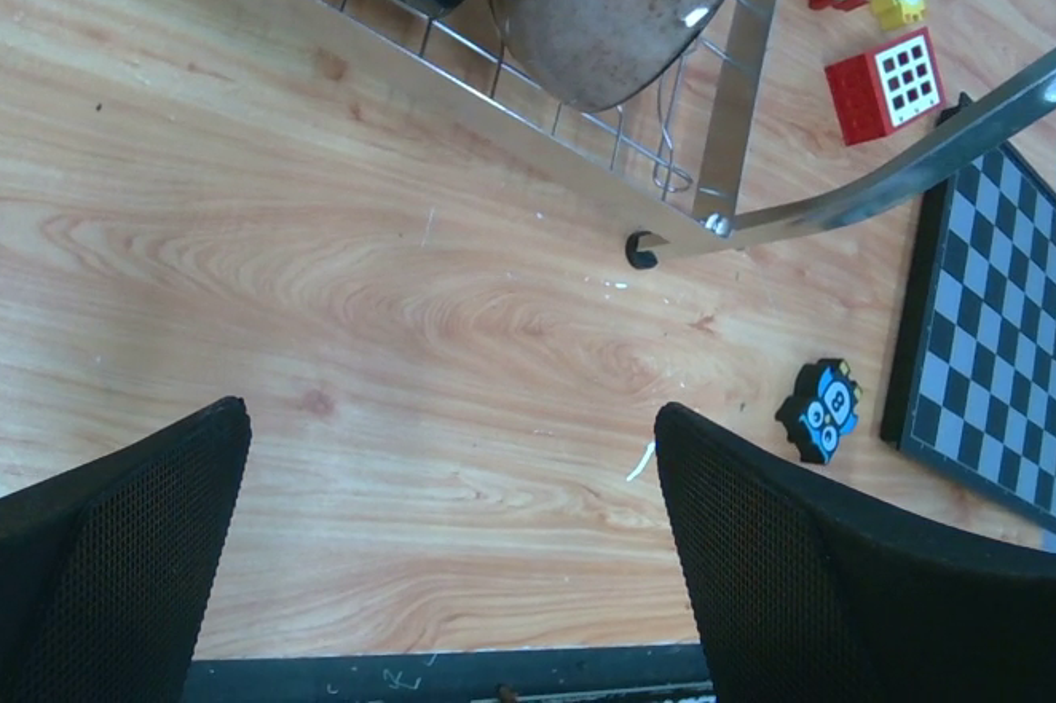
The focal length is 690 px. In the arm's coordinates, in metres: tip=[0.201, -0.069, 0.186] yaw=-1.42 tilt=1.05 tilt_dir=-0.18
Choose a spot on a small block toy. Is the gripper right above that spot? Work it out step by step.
Small block toy: pixel (817, 415)
Spot straight below the gripper: (253, 397)
Error right in the picture ≈ 0.380 m
Error up in the picture ≈ -0.007 m
Picture right, in the arm's axes = (cos(yaw), sin(yaw)) = (cos(-1.42), sin(-1.42)) = (0.150, -0.989)
Picture up, in the arm's axes = (-sin(yaw), cos(yaw)) = (0.989, 0.150)
Move = error right · picture right + error up · picture up = 0.380 · (0.150, -0.989) + (-0.007) · (0.989, 0.150) = (0.050, -0.377) m
Target = tip + move = (0.201, -0.069) + (0.050, -0.377) = (0.251, -0.446) m
Distance to move = √(0.050² + (-0.377)²) = 0.380 m
Lined up (within 0.02 m)? 0.380 ≥ 0.02, so no
